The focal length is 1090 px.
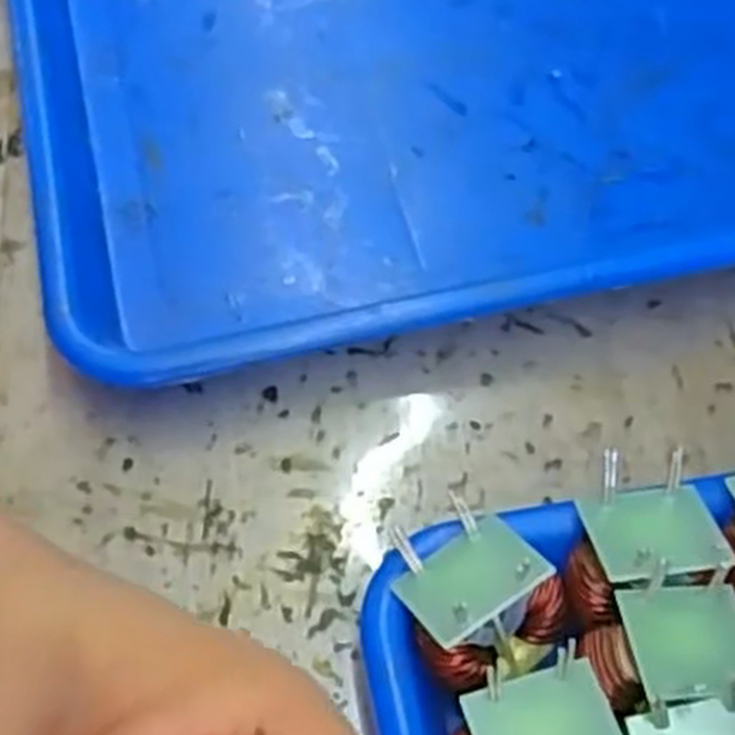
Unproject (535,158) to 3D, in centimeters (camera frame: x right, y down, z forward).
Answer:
(6.2, -7.7, 39.8)

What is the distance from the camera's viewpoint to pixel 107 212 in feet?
1.246

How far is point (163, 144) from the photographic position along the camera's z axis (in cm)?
39.8

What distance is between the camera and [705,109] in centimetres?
41.0

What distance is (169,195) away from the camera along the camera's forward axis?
0.388 m

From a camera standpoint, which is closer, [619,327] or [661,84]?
[619,327]

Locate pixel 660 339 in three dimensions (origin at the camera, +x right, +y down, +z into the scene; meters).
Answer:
(0.099, -0.010, 0.368)

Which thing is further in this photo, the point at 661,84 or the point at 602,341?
the point at 661,84

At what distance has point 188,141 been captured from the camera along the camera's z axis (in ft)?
1.312

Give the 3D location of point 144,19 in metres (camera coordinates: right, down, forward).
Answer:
(-0.088, -0.137, 0.427)

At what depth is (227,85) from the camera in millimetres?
412

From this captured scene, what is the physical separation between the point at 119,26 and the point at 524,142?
16.4cm

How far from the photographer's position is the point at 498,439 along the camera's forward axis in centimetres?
35.1

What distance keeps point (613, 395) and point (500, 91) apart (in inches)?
5.13

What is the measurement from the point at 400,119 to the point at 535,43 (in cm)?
6.6

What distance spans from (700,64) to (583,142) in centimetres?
6.2

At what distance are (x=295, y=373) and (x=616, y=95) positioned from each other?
0.168 meters

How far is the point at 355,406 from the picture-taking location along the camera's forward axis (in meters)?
0.355

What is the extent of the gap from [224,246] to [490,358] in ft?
0.329

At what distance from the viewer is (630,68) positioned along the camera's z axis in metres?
0.419
